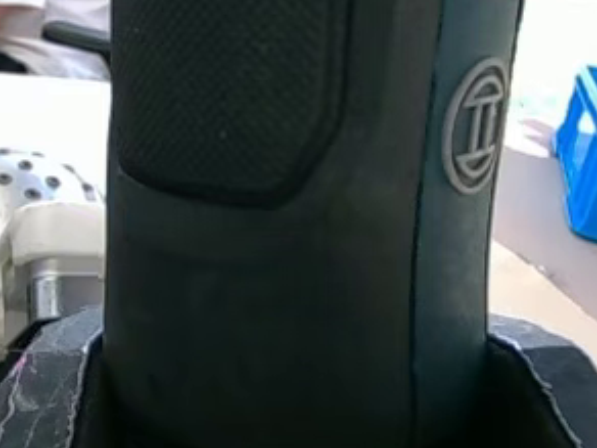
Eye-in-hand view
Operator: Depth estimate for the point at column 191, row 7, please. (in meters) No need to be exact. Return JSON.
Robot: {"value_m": 0.06}
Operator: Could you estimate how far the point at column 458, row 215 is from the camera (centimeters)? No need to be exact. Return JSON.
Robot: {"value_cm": 7}
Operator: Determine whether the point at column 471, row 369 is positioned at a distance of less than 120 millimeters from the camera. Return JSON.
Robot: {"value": true}
